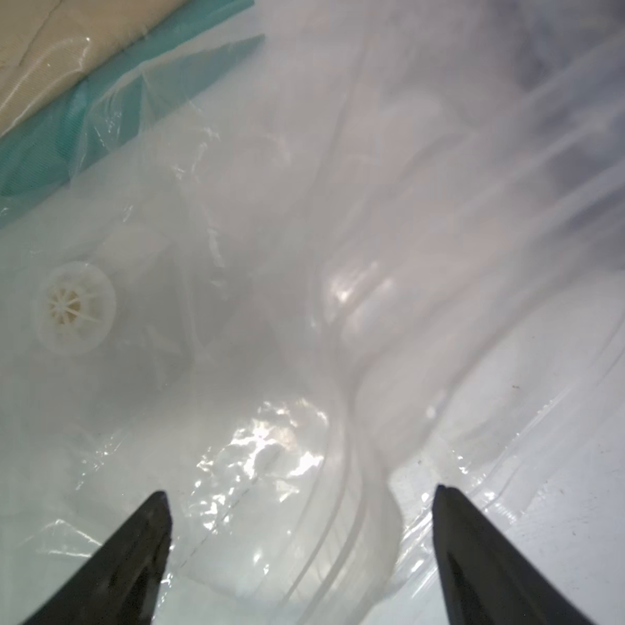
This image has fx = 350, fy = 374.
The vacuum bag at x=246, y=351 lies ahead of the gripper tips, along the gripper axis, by 0.114 m.
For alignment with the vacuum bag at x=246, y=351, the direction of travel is left.
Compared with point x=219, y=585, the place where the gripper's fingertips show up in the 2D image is higher.
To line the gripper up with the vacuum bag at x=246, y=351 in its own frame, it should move 0.037 m left and 0.028 m down.
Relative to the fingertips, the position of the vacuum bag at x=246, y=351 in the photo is higher.
